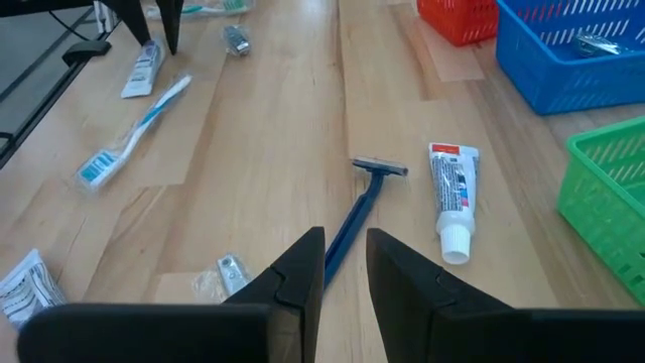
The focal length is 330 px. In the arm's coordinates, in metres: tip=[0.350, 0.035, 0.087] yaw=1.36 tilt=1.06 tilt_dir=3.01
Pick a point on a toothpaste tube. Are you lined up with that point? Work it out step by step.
Toothpaste tube: at (451, 192)
Spot straight below the gripper: (361, 329)
Gap right in the picture: about 0.066 m
Gap up in the picture: about 0.079 m
Picture right, in the arm's axes = (cos(yaw), sin(yaw)) = (cos(1.36), sin(1.36)) = (0.209, 0.978)
Picture up, in the arm's axes = (-sin(yaw), cos(yaw)) = (-0.978, 0.209)
Move = gap right * picture right + gap up * picture up = 0.066 * (0.209, 0.978) + 0.079 * (-0.978, 0.209) = (-0.063, 0.081) m
Goal = tip + move = (0.350, 0.035) + (-0.063, 0.081) = (0.287, 0.116) m
Distance to move = sqrt((-0.063)^2 + 0.081^2) = 0.103 m
Lined up (within 0.02 m)? 0.103 >= 0.02, so no
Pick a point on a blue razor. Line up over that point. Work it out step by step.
Blue razor: at (352, 218)
Spot straight below the gripper: (361, 329)
Gap right in the picture: about 0.000 m
Gap up in the picture: about 0.073 m
Picture right, in the arm's axes = (cos(yaw), sin(yaw)) = (cos(1.36), sin(1.36)) = (0.209, 0.978)
Picture up, in the arm's axes = (-sin(yaw), cos(yaw)) = (-0.978, 0.209)
Move = gap right * picture right + gap up * picture up = 0.000 * (0.209, 0.978) + 0.073 * (-0.978, 0.209) = (-0.071, 0.015) m
Goal = tip + move = (0.350, 0.035) + (-0.071, 0.015) = (0.279, 0.050) m
Distance to move = sqrt((-0.071)^2 + 0.015^2) = 0.073 m
Already lined up (within 0.02 m)? 0.073 >= 0.02, so no
